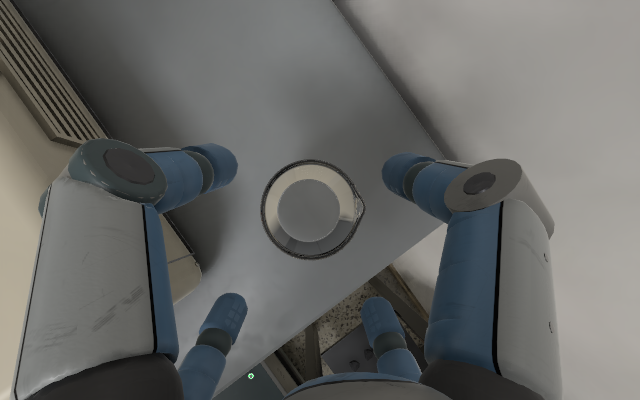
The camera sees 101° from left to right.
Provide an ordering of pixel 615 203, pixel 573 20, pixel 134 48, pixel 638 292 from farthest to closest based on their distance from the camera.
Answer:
pixel 134 48 → pixel 638 292 → pixel 615 203 → pixel 573 20

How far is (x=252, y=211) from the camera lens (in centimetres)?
27.7

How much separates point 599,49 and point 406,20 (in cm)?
14.4

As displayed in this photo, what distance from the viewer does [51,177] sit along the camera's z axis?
6.15 inches

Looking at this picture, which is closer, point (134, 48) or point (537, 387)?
point (537, 387)

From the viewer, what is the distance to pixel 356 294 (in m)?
1.174

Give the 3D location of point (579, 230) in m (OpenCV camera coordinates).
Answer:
(0.210, 0.025, 0.215)

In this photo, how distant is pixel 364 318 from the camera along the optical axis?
16.5 cm

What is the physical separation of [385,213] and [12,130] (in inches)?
11.25

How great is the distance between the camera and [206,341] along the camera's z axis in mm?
140

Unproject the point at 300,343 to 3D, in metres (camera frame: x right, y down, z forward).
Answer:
(-0.084, 0.621, 1.150)

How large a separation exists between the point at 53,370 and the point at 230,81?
0.291 metres

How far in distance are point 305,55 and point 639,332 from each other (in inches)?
15.70

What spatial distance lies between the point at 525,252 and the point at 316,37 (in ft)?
0.996

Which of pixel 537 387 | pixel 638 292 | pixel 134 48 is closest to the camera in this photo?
pixel 537 387

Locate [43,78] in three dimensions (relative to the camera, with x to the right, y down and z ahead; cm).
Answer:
(-21.7, -9.5, 20.8)

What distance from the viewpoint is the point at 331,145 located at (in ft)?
0.935

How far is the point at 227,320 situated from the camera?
0.152m

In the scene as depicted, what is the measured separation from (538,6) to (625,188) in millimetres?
124

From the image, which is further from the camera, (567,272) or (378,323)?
(567,272)

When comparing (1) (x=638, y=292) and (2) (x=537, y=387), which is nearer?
(2) (x=537, y=387)

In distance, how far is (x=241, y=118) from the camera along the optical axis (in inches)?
11.04

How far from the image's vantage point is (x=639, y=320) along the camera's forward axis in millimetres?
219
